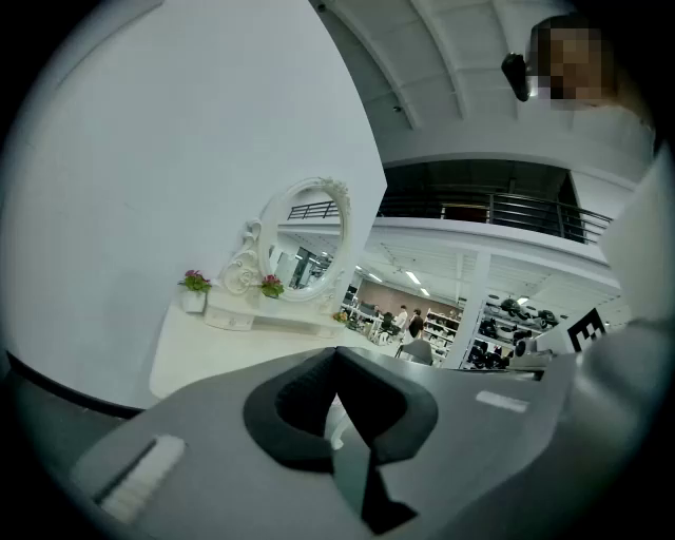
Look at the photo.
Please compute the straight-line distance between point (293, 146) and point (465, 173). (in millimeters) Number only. 4722
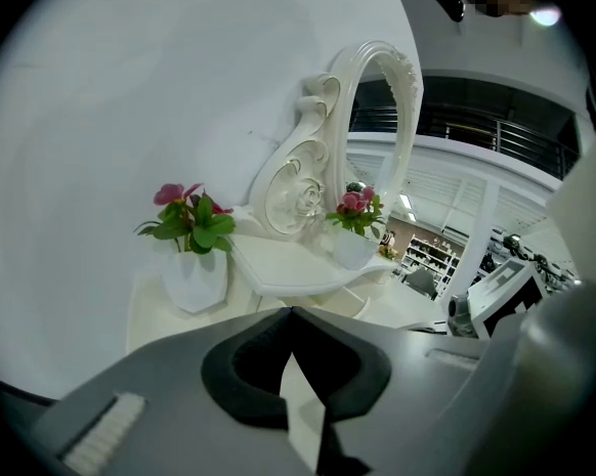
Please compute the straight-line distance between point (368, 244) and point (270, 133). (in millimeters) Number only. 253
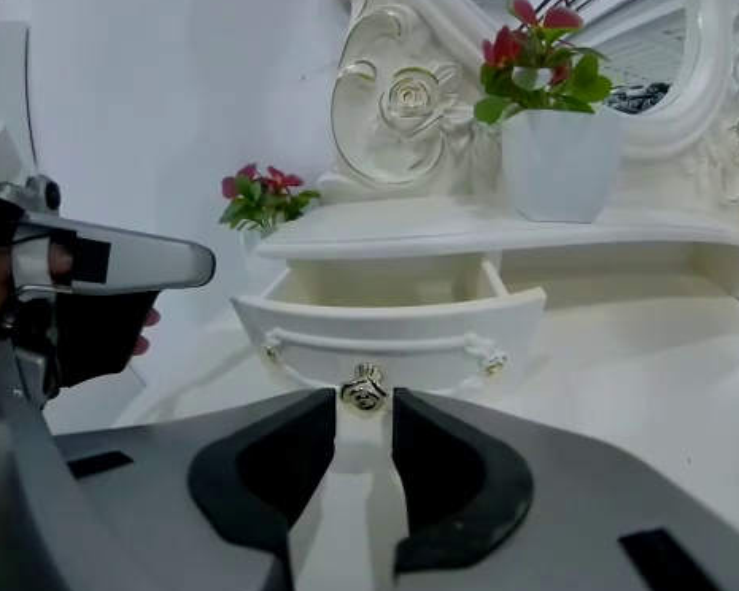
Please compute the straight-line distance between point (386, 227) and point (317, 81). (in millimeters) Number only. 219
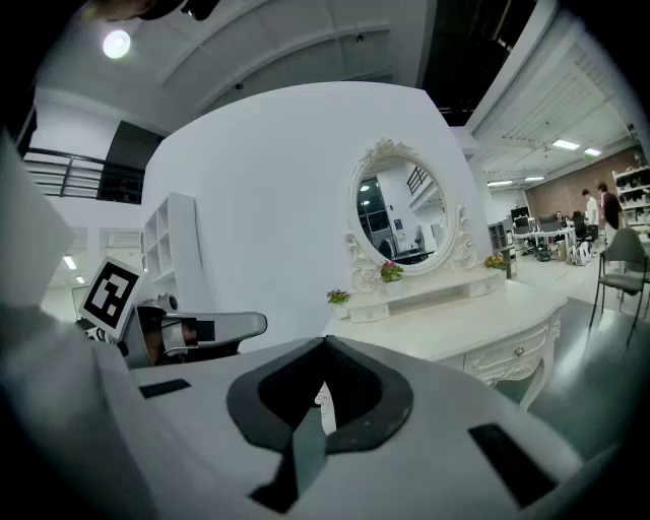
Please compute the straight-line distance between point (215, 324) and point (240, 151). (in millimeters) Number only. 1249
